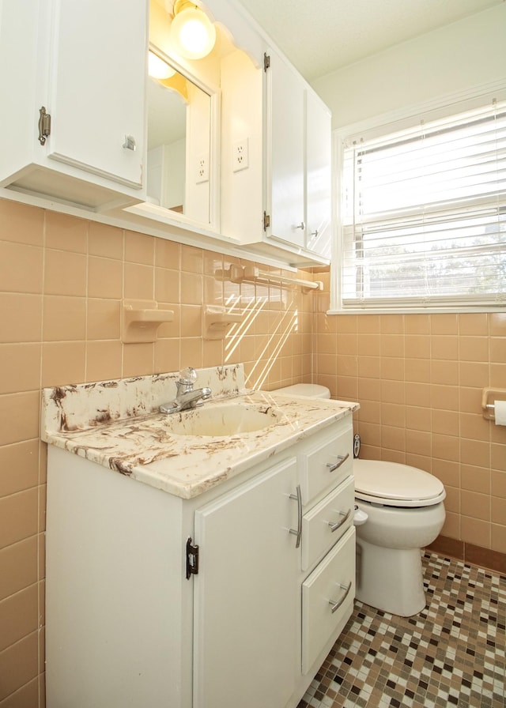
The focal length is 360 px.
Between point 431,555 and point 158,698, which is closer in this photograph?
point 158,698

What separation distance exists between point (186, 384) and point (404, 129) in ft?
5.77

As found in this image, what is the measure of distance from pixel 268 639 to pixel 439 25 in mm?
2562

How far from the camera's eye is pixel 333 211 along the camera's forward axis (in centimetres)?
211

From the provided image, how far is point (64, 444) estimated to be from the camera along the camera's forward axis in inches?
33.7

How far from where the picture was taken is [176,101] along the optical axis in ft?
4.31

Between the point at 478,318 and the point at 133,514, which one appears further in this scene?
the point at 478,318

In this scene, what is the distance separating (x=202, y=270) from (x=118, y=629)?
1.10 m

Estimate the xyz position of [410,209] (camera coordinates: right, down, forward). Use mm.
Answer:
(822, -752, 1890)

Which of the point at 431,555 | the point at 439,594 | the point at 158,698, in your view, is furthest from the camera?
the point at 431,555

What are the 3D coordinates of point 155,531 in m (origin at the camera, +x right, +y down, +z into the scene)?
(-0.18, 0.33, 0.68)

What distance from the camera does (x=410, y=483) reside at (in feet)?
4.90

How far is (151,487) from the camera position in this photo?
684 mm

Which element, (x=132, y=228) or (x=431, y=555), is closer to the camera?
(x=132, y=228)

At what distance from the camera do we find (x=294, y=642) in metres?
0.96

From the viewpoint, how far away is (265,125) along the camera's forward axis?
4.58ft

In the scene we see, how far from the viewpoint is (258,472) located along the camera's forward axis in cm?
83

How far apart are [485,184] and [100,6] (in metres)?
1.69

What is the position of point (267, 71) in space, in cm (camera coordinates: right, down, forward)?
(6, -108, 139)

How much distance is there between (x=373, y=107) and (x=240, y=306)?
136 cm

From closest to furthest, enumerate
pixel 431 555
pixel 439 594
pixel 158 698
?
pixel 158 698 → pixel 439 594 → pixel 431 555

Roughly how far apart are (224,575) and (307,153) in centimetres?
167

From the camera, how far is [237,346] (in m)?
1.61
